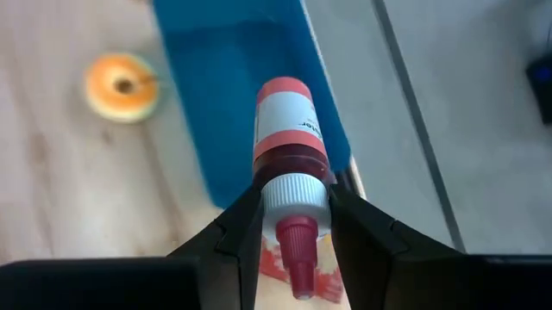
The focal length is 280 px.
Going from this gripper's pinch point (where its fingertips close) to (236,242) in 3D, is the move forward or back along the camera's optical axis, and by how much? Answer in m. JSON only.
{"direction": "back", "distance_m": 0.045}

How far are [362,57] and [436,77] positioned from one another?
0.547 m

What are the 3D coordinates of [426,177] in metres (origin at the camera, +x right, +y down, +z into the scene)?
(0.873, 0.134, 1.599)

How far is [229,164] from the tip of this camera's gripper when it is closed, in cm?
27.4

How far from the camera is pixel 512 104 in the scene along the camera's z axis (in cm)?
192.2

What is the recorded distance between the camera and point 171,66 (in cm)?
36.3

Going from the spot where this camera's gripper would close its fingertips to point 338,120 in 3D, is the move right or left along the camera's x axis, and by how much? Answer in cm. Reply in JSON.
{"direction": "right", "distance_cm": 7.2}

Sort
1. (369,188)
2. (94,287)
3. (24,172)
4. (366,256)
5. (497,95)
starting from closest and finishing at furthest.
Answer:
(94,287)
(366,256)
(24,172)
(369,188)
(497,95)

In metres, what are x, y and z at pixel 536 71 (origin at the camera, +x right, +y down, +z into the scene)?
(1.836, -0.579, 1.949)

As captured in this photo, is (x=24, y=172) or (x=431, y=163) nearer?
(x=24, y=172)

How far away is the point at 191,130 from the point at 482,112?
2.081 metres

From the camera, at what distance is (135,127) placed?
342 millimetres

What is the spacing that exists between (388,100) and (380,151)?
307 millimetres

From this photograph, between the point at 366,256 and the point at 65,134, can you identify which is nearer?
the point at 366,256

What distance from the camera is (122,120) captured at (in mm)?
321

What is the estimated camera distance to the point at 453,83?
5.795 ft

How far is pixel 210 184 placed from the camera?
0.363m

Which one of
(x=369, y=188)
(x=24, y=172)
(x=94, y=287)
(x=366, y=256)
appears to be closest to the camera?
(x=94, y=287)

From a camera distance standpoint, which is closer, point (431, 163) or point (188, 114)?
point (188, 114)

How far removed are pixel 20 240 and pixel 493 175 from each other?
7.346ft

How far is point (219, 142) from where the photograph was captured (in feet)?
1.226

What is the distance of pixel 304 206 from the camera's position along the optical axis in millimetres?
96

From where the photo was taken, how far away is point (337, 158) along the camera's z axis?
0.374 metres

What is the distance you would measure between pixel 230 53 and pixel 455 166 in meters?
1.746

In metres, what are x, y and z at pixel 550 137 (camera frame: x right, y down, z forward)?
(1.998, -0.123, 2.009)

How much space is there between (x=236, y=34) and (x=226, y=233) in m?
0.386

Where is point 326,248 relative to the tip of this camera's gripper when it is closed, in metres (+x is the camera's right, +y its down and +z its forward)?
(0.062, 0.112, 0.279)
